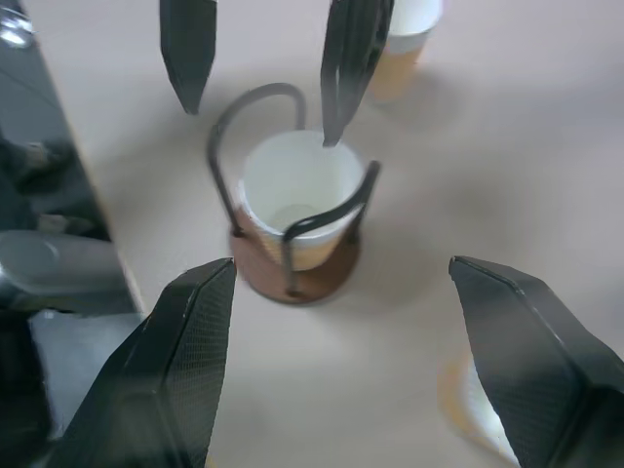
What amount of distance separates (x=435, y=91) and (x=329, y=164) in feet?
0.637

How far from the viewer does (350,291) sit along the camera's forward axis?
0.297 metres

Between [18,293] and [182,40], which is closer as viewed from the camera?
[182,40]

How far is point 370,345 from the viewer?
28.3cm

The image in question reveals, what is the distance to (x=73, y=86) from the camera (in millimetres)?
362

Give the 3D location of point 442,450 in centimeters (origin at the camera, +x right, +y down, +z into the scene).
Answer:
(9.0, 14.6, 25.5)

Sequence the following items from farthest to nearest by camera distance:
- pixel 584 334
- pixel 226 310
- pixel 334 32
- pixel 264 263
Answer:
pixel 264 263 → pixel 334 32 → pixel 226 310 → pixel 584 334

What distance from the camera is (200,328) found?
0.074 m

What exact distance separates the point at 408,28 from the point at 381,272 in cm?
19.3

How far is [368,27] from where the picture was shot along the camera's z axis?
12.9 cm

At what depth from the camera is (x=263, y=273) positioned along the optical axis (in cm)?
29.4

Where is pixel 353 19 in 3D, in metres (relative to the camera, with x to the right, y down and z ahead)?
(0.016, -0.072, 0.128)

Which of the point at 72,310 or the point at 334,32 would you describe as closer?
the point at 334,32

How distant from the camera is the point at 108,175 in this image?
0.330 meters

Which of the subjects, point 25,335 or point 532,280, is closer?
point 532,280

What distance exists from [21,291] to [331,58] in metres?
0.394

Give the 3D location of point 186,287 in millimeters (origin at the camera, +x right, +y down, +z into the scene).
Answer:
(-24, 11, 77)

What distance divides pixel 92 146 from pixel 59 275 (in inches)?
6.13

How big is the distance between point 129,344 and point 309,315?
23.1 centimetres

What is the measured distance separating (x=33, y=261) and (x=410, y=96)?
16.41 inches

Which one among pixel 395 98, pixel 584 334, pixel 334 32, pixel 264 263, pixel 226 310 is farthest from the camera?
pixel 395 98

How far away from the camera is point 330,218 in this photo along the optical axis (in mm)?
196

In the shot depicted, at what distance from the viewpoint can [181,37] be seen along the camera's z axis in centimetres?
15.7
